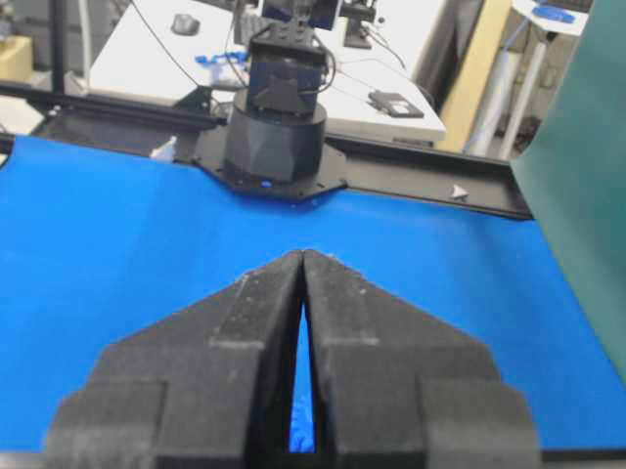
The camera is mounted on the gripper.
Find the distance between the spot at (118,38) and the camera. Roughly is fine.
124 cm

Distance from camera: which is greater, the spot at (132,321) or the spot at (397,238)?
the spot at (397,238)

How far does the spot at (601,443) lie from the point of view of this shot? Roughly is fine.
53 cm

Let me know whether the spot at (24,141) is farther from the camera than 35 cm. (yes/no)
yes

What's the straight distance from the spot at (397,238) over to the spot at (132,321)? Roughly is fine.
33 cm

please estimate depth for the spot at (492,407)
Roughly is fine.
8 cm

